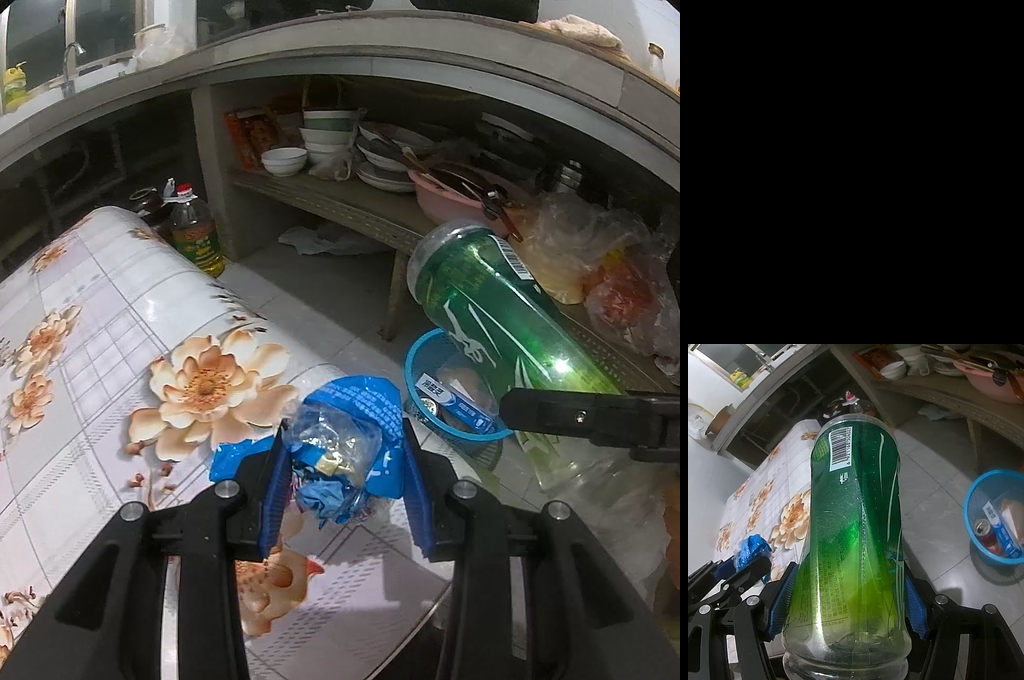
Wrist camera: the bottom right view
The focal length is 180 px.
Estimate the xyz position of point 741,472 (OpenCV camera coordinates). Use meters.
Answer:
(-0.814, -0.295, 1.084)

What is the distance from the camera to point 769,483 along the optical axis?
475 millimetres

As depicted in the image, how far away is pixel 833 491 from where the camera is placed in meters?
0.105

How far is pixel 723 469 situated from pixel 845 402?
0.864 meters

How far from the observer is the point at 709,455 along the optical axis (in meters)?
0.836

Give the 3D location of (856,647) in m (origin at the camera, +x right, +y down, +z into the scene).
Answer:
(0.001, 0.057, 0.060)

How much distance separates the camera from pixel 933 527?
623 mm

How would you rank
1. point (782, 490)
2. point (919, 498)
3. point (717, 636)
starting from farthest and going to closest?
point (919, 498) → point (782, 490) → point (717, 636)

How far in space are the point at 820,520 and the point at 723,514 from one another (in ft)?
2.984

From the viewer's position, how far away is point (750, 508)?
47.8 centimetres

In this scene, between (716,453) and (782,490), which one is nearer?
(782,490)

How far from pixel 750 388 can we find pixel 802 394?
21.04 inches

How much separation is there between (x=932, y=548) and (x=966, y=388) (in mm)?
540

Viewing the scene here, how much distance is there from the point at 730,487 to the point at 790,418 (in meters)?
0.736

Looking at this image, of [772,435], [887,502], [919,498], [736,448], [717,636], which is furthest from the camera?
[772,435]

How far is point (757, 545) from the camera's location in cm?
15.8

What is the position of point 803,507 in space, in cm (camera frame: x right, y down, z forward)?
(-8.5, -0.8, 28.5)

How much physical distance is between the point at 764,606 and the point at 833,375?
4.983 feet

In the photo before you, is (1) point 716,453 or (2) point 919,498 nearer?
(2) point 919,498

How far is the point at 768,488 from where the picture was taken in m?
0.455

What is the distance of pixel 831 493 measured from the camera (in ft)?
0.345

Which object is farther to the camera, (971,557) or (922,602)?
(971,557)

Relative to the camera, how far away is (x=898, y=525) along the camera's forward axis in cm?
10.0
